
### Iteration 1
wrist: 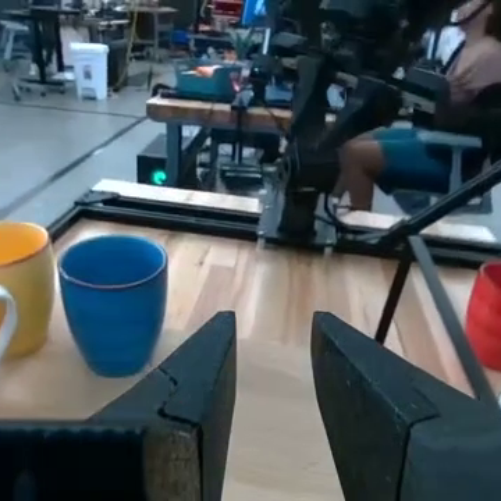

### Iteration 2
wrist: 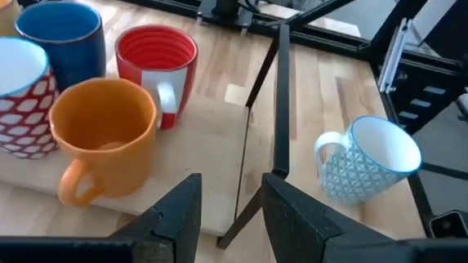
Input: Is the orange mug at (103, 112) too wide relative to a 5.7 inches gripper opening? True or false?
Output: False.
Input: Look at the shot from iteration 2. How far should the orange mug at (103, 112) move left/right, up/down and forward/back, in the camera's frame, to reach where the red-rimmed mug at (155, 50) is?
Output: Right 2 inches, up 3 inches, forward 2 inches.
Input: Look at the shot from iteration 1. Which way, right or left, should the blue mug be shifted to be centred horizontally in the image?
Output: Right.
